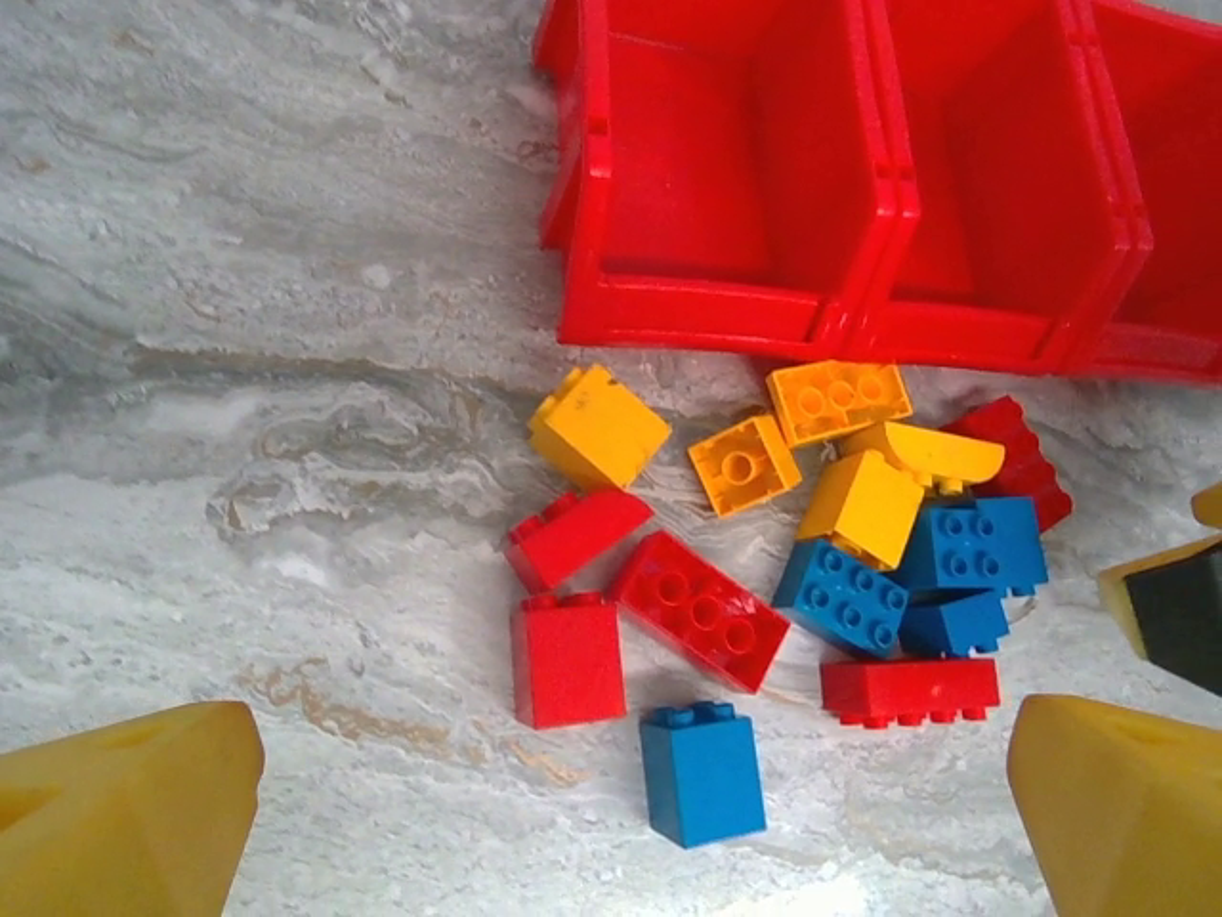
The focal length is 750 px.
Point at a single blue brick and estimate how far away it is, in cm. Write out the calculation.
Pixel: (701, 770)
Edge pixels: (645, 781), (759, 766)
Size in the image = sqrt((759 - 645)**2 + (781 - 766)**2) = 115 px
Physical size ~ 4.2 cm
Distance = focal length * physical size / size in the image = 750 * 4.2 / 115 = 27.4 cm
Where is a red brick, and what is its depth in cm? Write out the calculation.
Pixel: (568, 658)
Edge pixels: (512, 664), (620, 656)
Size in the image = sqrt((620 - 512)**2 + (664 - 656)**2) = 108 px
Physical size ~ 3.8 cm
Distance = focal length * physical size / size in the image = 750 * 3.8 / 108 = 26.4 cm
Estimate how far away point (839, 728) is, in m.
0.309
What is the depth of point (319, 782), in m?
0.245
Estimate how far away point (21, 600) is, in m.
0.232
